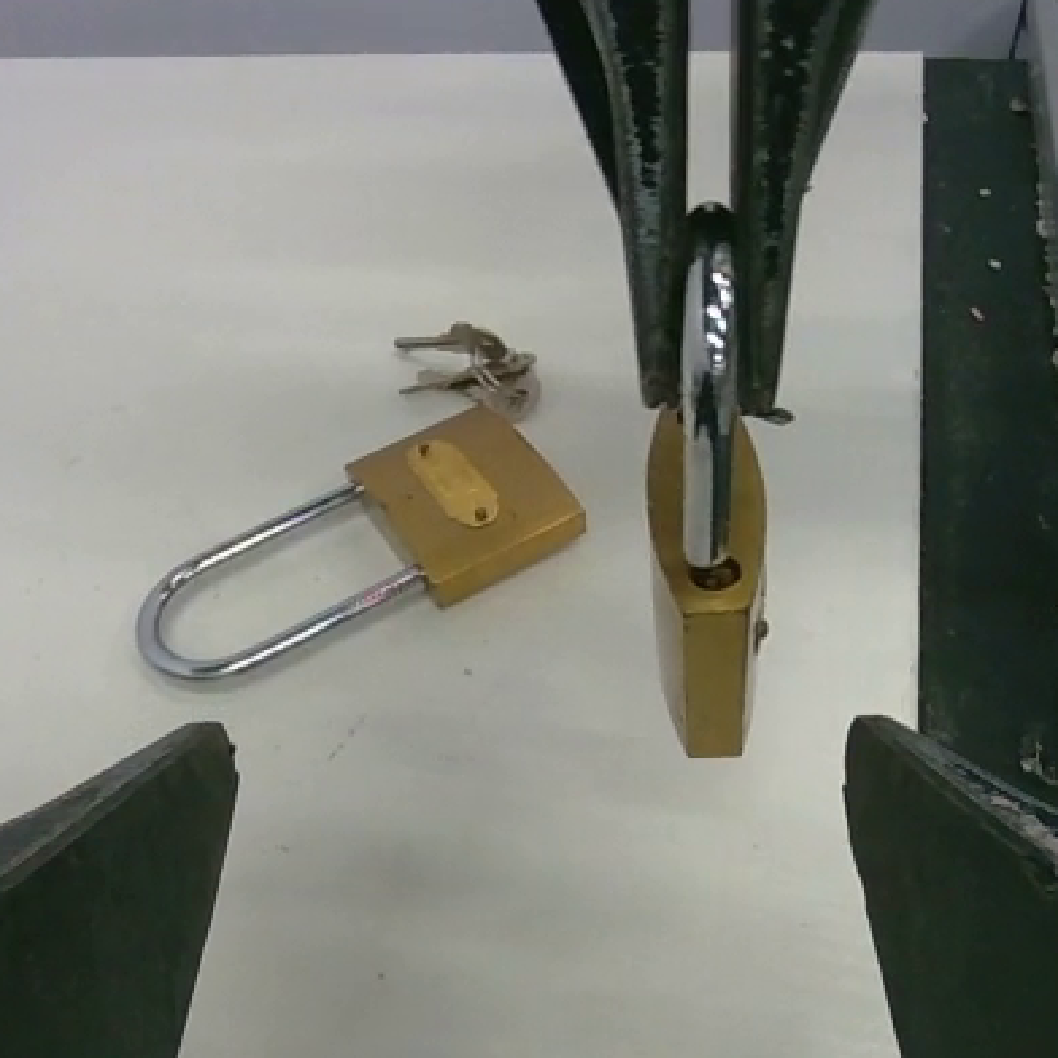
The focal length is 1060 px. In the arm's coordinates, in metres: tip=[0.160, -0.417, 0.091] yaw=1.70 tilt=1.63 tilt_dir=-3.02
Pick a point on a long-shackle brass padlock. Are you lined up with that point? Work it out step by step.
Long-shackle brass padlock: at (703, 470)
Spot straight below the gripper: (589, 976)
Error right in the image ≈ 0.026 m
Error up in the image ≈ 0.014 m
Image right, in the arm's axes = (cos(yaw), sin(yaw)) = (cos(1.70), sin(1.70)) = (-0.129, 0.992)
Image up, in the arm's axes = (-sin(yaw), cos(yaw)) = (-0.992, -0.129)
Move = error right * image right + error up * image up = 0.026 * (-0.129, 0.992) + 0.014 * (-0.992, -0.129) = (-0.017, 0.024) m
New position = tip + move = (0.160, -0.417) + (-0.017, 0.024) = (0.143, -0.393) m
Length of the move = sqrt((-0.017)^2 + 0.024^2) = 0.029 m
Lined up (within 0.02 m)? 0.029 >= 0.02, so no
